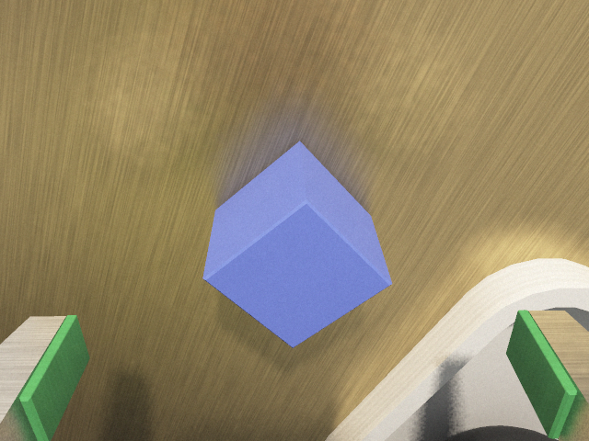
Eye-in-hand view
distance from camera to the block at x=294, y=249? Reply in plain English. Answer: From the viewpoint of this photo, the block at x=294, y=249 is 11.1 cm away.
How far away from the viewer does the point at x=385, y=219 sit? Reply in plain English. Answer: The point at x=385, y=219 lies at roughly 14.6 cm from the camera.
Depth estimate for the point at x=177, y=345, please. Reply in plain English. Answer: From the lens, the point at x=177, y=345 is about 17.1 cm away.
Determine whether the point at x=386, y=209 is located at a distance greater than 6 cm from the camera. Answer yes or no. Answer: yes
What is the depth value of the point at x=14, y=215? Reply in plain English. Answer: The image puts the point at x=14, y=215 at a depth of 14.1 cm.
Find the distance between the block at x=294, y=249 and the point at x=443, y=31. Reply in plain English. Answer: Between the block at x=294, y=249 and the point at x=443, y=31, the distance is 6.3 cm.
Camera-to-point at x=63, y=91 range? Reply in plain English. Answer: The range from the camera to the point at x=63, y=91 is 12.2 cm.
